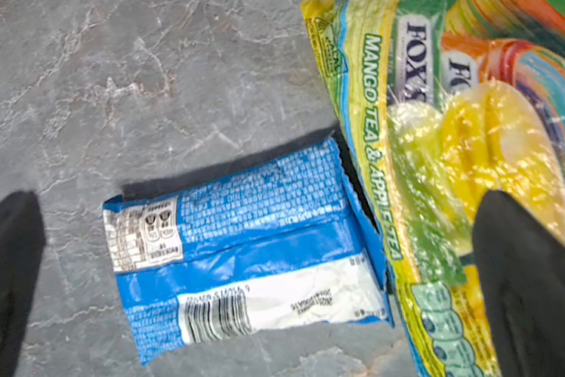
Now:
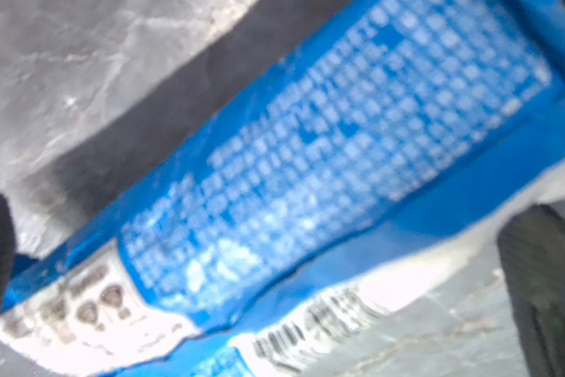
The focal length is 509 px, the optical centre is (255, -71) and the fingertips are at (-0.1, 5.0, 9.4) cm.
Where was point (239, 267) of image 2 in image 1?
[220, 223]
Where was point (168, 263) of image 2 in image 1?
[194, 210]
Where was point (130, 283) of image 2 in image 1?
[175, 212]
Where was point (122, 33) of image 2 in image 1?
[208, 133]
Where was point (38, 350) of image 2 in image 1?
[116, 233]
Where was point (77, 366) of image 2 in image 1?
[120, 253]
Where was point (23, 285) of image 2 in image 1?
[123, 204]
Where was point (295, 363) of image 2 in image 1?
[197, 333]
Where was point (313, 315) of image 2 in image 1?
[219, 303]
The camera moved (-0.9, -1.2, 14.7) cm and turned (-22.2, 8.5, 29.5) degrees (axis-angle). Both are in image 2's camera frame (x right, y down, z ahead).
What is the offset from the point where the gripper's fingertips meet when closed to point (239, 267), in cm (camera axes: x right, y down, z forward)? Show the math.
Same point in image 1: (220, 223)
Lens distortion: small
Without the rotation = (220, 223) rotated by (22.2, -8.5, -29.5) degrees = (240, 6)
Disparity in y = 6 − 267 = -261 px
Pixels from centre = 6 − (-71) = 77 px
Depth = (focal length × move down − pixels from centre × move ahead) / disparity = (509 × (-1.2) − 77 × 14.7) / (-261) = (-610.8 − 1131.9) / (-261) = -1742.7 / (-261) = 6.7 cm
Right of the camera ≈ -0.2 cm
Down from the camera ≈ 4.2 cm
Offset = (right, down, depth) − fingertips = (-0.2, 4.2, 6.7) − (-0.1, 5.0, 9.4) = (-0.1, -0.8, -2.7) cm
Would the fingertips close on that exact spot? no
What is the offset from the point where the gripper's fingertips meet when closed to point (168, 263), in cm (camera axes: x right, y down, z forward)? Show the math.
Same point in image 1: (194, 210)
Lens distortion: small
Without the rotation = (194, 210) rotated by (22.2, -8.5, -29.5) degrees = (215, 10)
Disparity in y = 10 − 263 = -253 px
Pixels from centre = 10 − (-71) = 81 px
Depth = (focal length × move down − pixels from centre × move ahead) / disparity = (509 × (-1.2) − 81 × 14.7) / (-253) = (-610.8 − 1190.7) / (-253) = -1801.5 / (-253) = 7.1 cm
Right of the camera ≈ -1.2 cm
Down from the camera ≈ 4.4 cm
Offset = (right, down, depth) − fingertips = (-1.2, 4.4, 7.1) − (-0.1, 5.0, 9.4) = (-1.1, -0.6, -2.3) cm
Would the fingertips close on that exact spot? maybe
